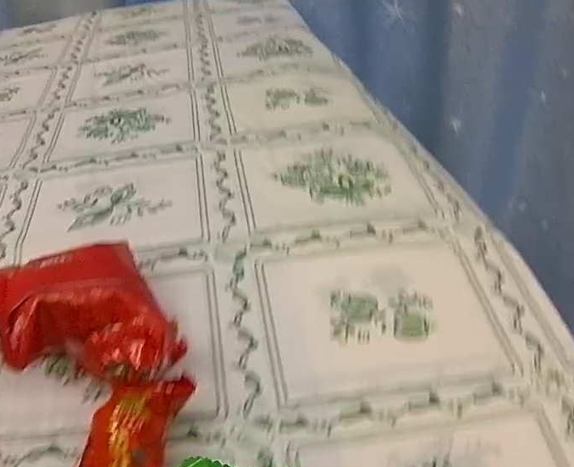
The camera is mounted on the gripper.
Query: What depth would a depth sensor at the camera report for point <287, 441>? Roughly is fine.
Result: 18 centimeters
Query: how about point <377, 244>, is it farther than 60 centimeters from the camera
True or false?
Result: False
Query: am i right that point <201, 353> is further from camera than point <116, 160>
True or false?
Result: False
